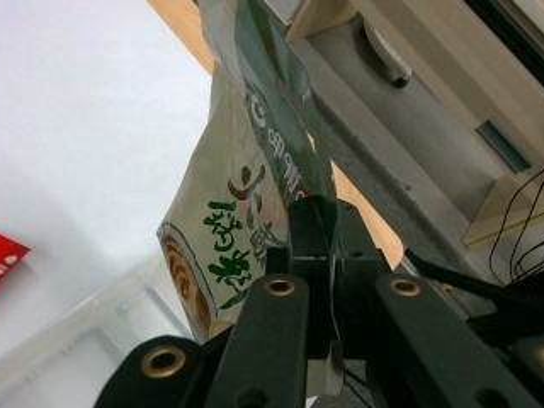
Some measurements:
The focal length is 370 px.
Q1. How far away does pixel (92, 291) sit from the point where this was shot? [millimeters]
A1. Approximately 301 millimeters.

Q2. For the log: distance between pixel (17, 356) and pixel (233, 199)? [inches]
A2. The distance is about 8.7 inches.

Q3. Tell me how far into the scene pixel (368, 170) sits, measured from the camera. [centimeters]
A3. Approximately 145.1 centimeters.

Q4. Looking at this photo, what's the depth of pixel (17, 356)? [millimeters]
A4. Pixel (17, 356) sits about 263 millimeters away.

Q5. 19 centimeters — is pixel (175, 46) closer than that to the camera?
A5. nope

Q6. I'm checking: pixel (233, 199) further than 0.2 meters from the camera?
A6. nope

